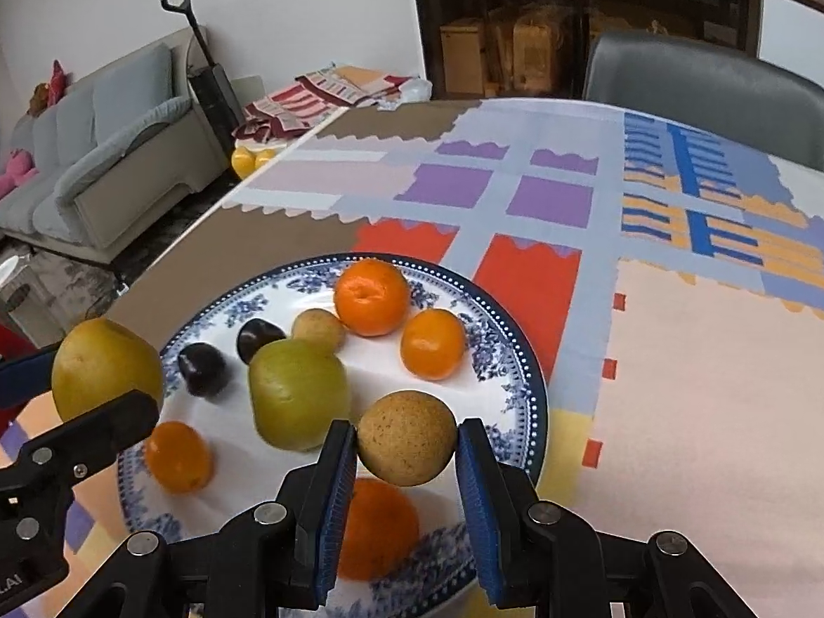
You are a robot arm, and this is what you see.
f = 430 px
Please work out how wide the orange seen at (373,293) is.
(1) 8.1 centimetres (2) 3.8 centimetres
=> 2
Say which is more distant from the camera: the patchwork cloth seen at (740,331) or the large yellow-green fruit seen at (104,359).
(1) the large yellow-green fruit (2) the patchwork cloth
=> 2
